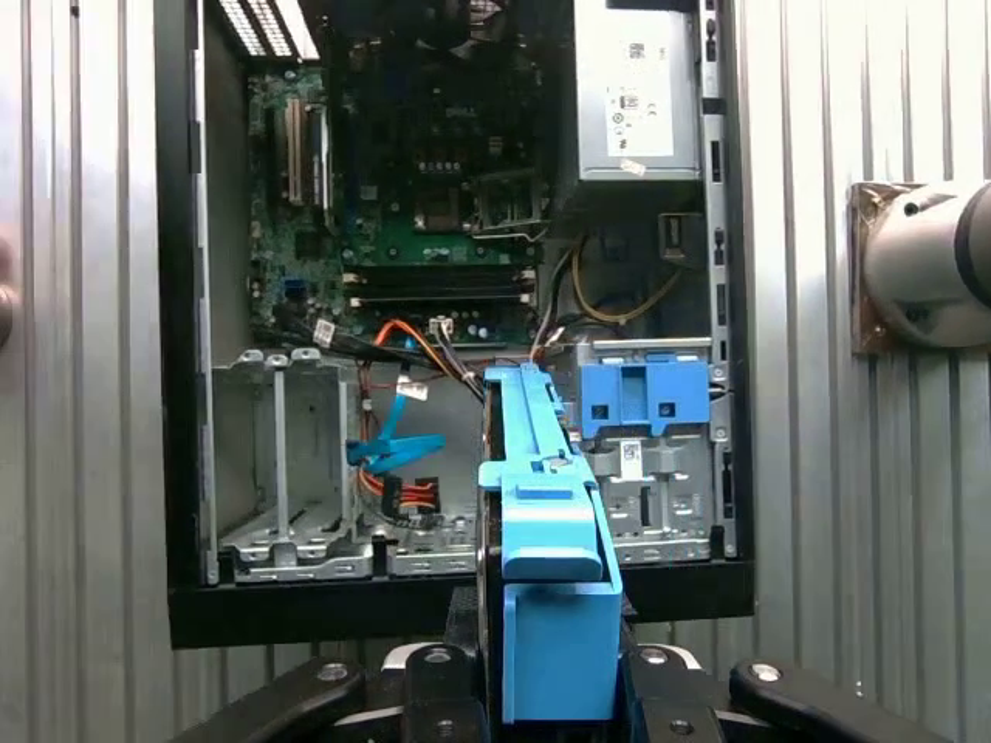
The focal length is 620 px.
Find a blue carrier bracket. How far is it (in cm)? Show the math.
Position in the image: (562, 584)
Endpoints: (502, 548), (609, 537)
Size in pixels = √((609 - 502)² + (548 - 537)²) = 108 px
Actual size ≈ 2.0 cm
Distance from the camera = focal length · actual size / size in pixels = 620 · 2.0 / 108 = 11.5 cm
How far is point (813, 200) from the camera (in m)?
0.57
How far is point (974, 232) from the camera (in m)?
0.46
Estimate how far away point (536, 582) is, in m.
0.10
